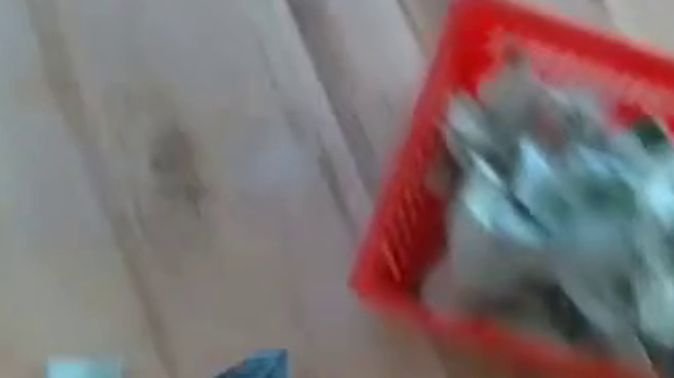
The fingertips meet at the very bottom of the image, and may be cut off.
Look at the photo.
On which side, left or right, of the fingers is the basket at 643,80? Right.
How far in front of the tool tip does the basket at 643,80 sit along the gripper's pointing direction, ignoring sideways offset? ~156 millimeters.
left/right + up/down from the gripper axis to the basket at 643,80 69 millimeters to the right and 30 millimeters up.
